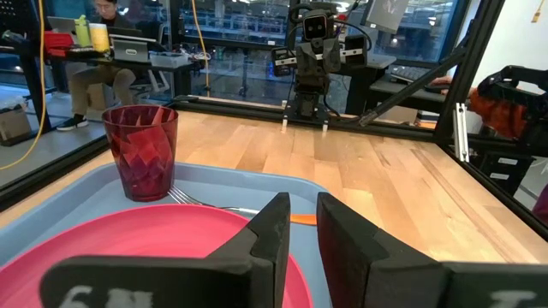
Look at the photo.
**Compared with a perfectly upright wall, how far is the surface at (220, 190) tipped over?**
approx. 89 deg

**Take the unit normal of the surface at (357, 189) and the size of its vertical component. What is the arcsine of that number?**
approx. 90 deg

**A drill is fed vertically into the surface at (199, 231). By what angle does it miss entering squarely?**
approx. 28 deg

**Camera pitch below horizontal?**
approx. 25 deg

